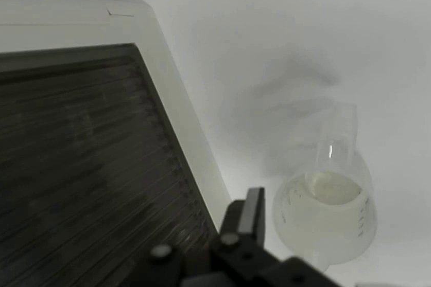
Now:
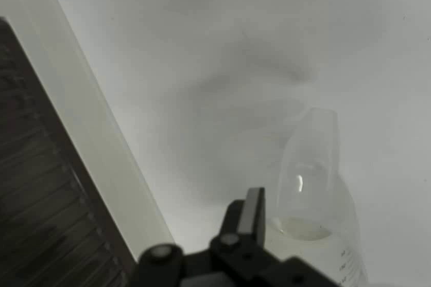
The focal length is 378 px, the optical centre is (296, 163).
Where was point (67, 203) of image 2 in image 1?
[173, 167]
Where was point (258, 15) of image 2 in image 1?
[301, 38]
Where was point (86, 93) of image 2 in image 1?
[179, 94]
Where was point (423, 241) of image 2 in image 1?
[421, 203]
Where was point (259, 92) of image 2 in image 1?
[301, 92]
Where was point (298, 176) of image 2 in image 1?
[328, 153]
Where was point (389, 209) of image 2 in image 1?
[396, 178]
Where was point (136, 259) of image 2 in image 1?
[212, 212]
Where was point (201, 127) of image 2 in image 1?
[257, 118]
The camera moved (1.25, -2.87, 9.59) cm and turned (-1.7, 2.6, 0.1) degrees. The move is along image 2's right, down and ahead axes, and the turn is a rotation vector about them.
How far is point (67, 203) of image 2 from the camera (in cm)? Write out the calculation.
In image 1: (173, 167)
Lens distortion: small
With the camera's turn undone = (173, 167) rotated by (1.7, -2.6, -0.1) degrees = (154, 156)
Disparity in x = 154 - 67 = 87 px
Pixels from centre = 154 - 296 = -142 px
Depth = (focal length * move right - pixels from centre * move ahead) / disparity = (378 * 1.25 - (-142) * 9.59) / 87 = (472.5 - (-1361.78)) / 87 = 1834.28 / 87 = 21.1 cm
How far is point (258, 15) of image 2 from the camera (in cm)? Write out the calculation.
In image 1: (301, 38)
Lens distortion: small
With the camera's turn undone = (301, 38) rotated by (1.7, -2.6, -0.1) degrees = (284, 25)
Disparity in x = 284 - 258 = 26 px
Pixels from centre = 284 - 296 = -12 px
Depth = (focal length * move right - pixels from centre * move ahead) / disparity = (378 * 1.25 - (-12) * 9.59) / 26 = (472.5 - (-115.08)) / 26 = 587.58 / 26 = 22.6 cm
